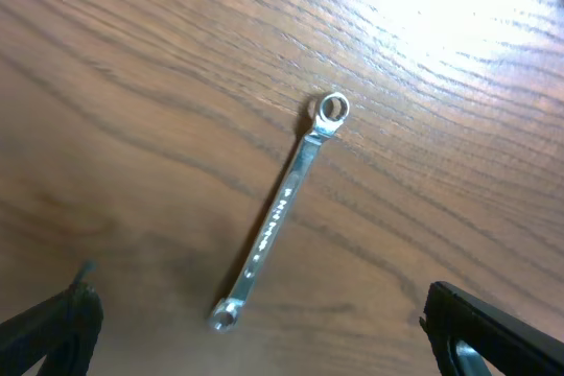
<question>Looking down the gripper's axis, how far ahead of the tips is the silver wrench @ (329,114)? Reply in plain English.</question>
<answer>Ignoring sideways offset, the silver wrench @ (329,114) is ahead of the fingertips along the tool axis by 9.9 centimeters.</answer>
<question>How far does the silver wrench @ (329,114) sit to either side of the jaws? Reply in plain English.</question>
<answer>The lateral move that lines the hand up with the silver wrench @ (329,114) is 3.4 centimeters right.</answer>
